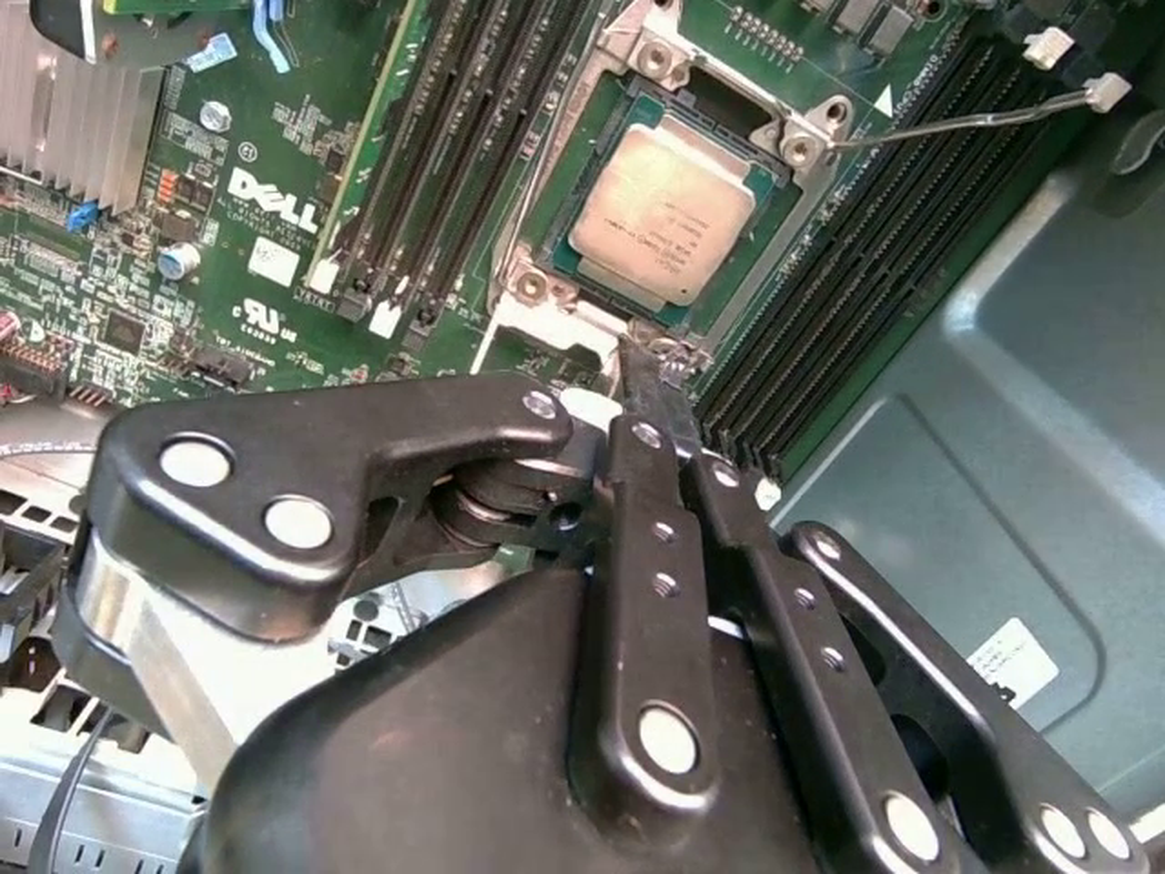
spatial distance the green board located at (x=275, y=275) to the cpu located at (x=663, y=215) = 118 millimeters
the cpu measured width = 43 millimeters
